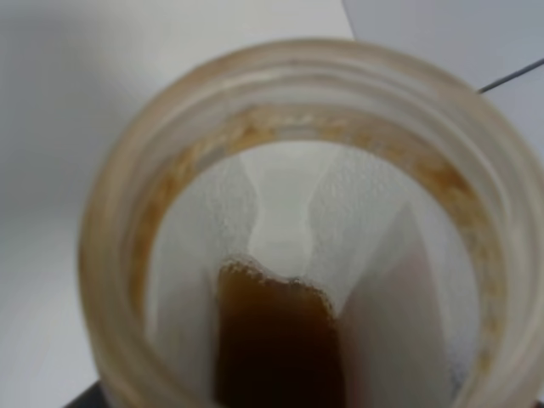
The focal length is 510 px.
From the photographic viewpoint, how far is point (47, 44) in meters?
0.255

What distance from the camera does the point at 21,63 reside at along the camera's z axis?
24.4 centimetres

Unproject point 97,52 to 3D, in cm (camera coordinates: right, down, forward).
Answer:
(-9.1, -8.2, 27.2)

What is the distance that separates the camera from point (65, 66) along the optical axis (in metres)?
0.258

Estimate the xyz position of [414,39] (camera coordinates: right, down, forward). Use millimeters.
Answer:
(131, -152, 468)

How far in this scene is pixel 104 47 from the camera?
27.7 centimetres

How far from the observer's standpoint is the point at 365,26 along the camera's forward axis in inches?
18.93

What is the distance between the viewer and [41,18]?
0.257 meters

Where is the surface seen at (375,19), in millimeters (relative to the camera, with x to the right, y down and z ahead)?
(99, -176, 484)

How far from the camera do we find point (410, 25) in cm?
47.1

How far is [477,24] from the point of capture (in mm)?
436

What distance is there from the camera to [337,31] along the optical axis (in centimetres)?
44.0
